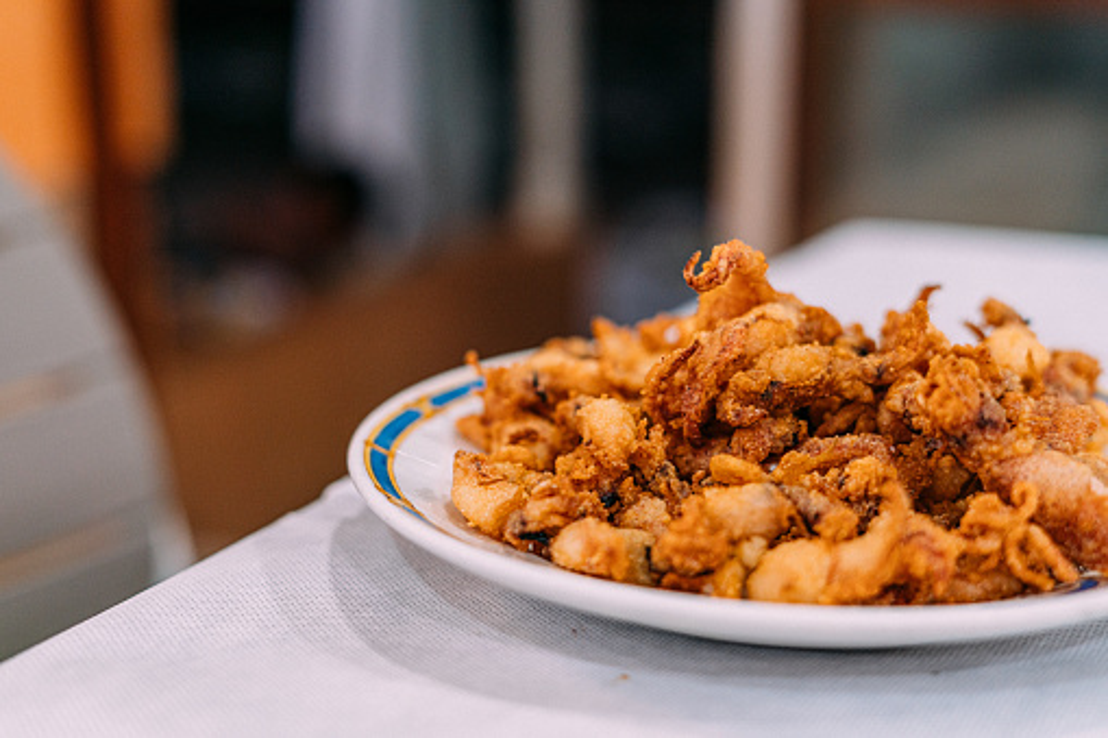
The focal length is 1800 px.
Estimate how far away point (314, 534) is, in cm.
51.8
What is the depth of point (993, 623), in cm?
41.1
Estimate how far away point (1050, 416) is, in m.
0.472
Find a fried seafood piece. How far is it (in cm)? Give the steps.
Pixel: (723, 358)
Edges: (647, 410), (817, 308)
Size in the image = √((817 - 647)² + (410 - 308)²) = 198 px
Physical size ≈ 5.3 cm
Depth = focal length × physical size / size in the image = 1800 × 5.3 / 198 = 48.2 cm
